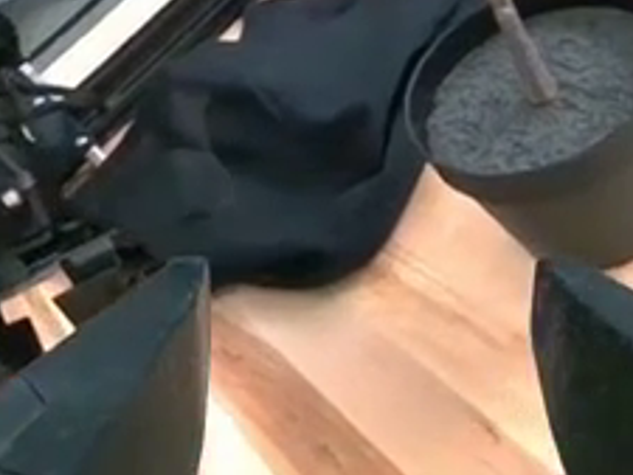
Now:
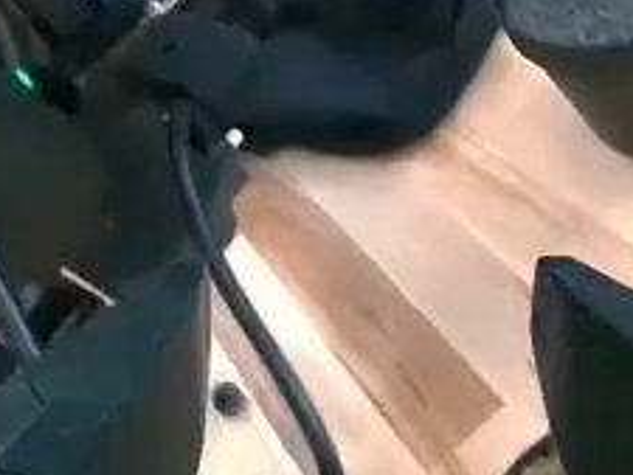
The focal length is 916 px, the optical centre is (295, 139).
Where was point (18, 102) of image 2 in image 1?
moved
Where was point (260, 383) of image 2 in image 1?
out of view
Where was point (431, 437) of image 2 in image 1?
out of view
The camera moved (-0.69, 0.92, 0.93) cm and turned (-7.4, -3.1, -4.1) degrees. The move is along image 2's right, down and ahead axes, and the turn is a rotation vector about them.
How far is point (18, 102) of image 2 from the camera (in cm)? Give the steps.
In image 1: it moved, so can't triangulate
Depth ≈ 20.3 cm
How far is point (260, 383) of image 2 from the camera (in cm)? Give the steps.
In image 1: out of view, so can't triangulate
Depth ≈ 44.8 cm
